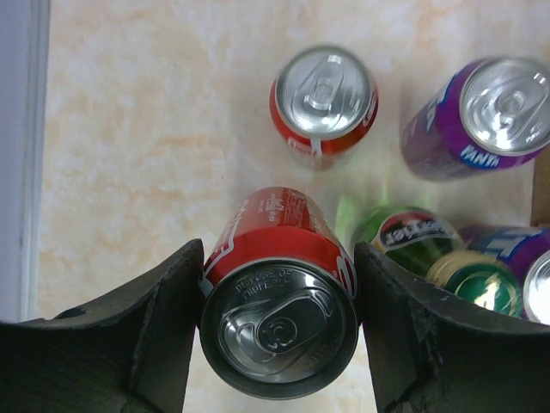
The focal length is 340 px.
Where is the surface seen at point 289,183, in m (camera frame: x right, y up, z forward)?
(0.009, 0.021, 0.303)

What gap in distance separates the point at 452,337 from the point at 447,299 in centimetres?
2.5

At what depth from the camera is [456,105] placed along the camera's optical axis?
0.18 meters

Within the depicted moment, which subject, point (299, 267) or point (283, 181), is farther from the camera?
point (283, 181)

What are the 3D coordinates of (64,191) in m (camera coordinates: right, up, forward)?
(-0.214, 0.015, 0.331)

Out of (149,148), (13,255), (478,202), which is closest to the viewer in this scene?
(478,202)

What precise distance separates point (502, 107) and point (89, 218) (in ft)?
1.14

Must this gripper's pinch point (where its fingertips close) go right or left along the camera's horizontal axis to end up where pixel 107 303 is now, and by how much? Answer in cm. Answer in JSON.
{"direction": "left", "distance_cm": 4.3}

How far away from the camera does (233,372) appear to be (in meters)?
0.11

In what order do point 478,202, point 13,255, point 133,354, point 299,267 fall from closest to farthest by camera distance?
point 133,354 → point 299,267 → point 478,202 → point 13,255

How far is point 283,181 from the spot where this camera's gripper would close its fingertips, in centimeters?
16.0

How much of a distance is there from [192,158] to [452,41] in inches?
9.93

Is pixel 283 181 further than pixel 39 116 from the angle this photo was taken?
No

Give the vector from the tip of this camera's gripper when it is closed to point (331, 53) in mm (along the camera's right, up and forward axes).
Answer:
(28, 105, 39)

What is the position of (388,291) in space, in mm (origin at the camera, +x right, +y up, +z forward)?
(32, -25, 98)

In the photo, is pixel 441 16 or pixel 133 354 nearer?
pixel 133 354

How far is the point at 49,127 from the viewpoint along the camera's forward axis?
0.34m

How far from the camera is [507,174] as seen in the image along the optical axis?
280 millimetres

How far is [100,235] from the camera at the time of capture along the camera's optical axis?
1.068 ft

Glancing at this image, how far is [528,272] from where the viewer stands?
0.564ft

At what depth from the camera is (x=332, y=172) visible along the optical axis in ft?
0.98

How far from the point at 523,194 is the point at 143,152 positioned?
0.34m

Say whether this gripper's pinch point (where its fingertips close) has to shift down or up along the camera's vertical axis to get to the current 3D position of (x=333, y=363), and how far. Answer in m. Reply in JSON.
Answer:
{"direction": "down", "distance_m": 0.034}

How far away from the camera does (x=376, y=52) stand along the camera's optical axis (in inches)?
11.63

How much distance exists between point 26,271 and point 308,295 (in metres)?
0.35

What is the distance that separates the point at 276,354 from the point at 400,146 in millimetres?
232

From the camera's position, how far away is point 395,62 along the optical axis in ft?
0.96
